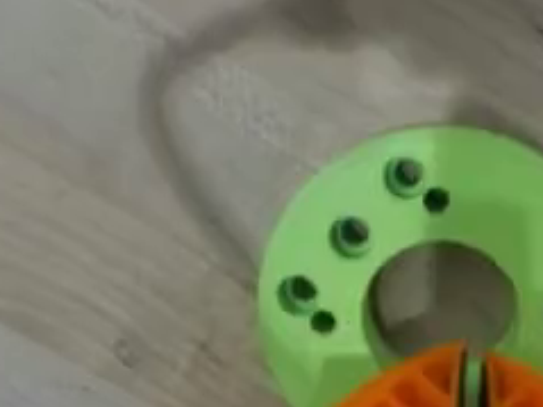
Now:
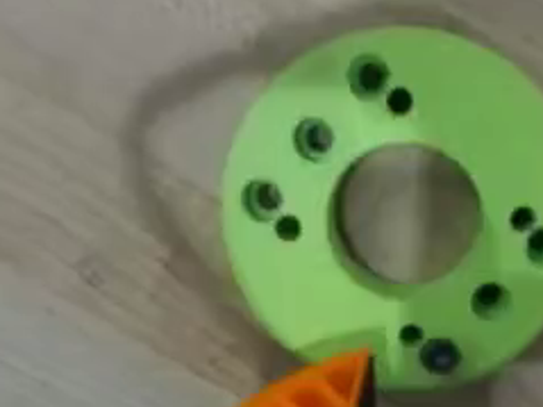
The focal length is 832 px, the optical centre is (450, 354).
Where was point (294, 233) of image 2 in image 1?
[329, 326]
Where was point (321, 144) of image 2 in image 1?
[357, 241]
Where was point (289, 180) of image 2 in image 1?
[325, 276]
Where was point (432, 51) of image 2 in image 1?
[469, 148]
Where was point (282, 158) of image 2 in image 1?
[319, 254]
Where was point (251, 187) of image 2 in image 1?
[287, 281]
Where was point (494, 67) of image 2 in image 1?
[533, 166]
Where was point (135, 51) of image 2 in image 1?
[171, 140]
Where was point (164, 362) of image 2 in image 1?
out of view
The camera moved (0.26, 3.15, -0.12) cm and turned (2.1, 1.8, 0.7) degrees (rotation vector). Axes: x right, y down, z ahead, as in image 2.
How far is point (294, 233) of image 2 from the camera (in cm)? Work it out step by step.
In image 1: (329, 326)
Lens distortion: small
With the camera's turn undone = (329, 326) rotated by (-2.1, -1.8, -0.7) degrees = (302, 358)
Disparity in y = 358 − 233 = 125 px
Pixels from centre = 358 − 354 = 4 px
Depth = (focal length × move down − pixels from centre × move ahead) / disparity = (832 × 3.15 − 4 × (-0.12)) / 125 = (2620.8 − (-0.48)) / 125 = 2621.28 / 125 = 21.0 cm
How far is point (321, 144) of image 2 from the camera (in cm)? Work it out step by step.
In image 1: (357, 241)
Lens distortion: small
With the camera's turn undone = (357, 241) rotated by (-2.1, -1.8, -0.7) degrees = (330, 273)
Disparity in y = 273 − 144 = 129 px
Pixels from centre = 273 − 354 = -81 px
Depth = (focal length × move down − pixels from centre × move ahead) / disparity = (832 × 3.15 − (-81) × (-0.12)) / 129 = (2620.8 − 9.72) / 129 = 2611.08 / 129 = 20.2 cm
